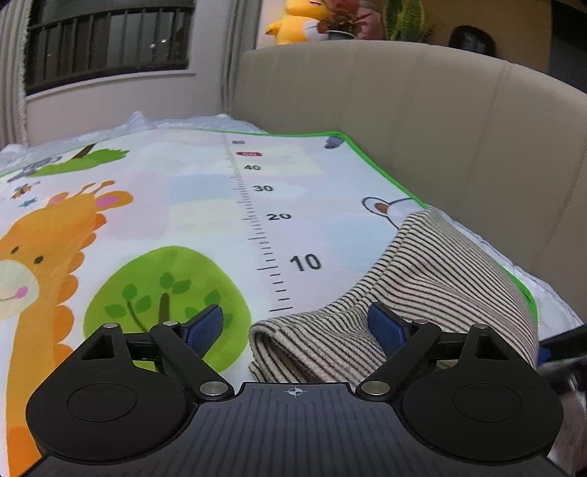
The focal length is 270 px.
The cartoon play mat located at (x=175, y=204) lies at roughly 34.5 centimetres from the camera.
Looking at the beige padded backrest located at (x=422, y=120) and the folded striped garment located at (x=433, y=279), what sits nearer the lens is the folded striped garment.
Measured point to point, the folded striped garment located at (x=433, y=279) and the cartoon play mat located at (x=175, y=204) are 32.0 centimetres apart.
